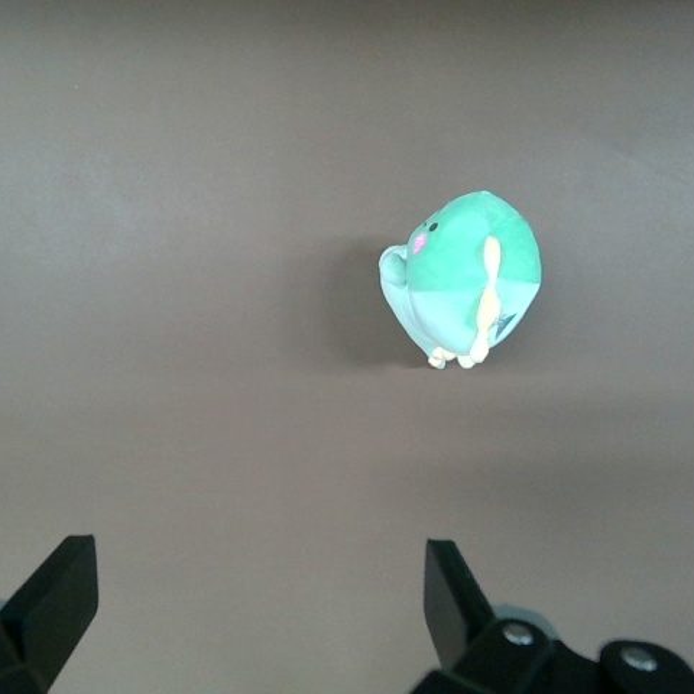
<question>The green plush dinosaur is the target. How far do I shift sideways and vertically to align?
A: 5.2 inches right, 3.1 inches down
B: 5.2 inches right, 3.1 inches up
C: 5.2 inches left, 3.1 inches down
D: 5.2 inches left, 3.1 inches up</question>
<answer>B</answer>
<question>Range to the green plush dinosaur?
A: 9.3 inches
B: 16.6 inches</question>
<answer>B</answer>
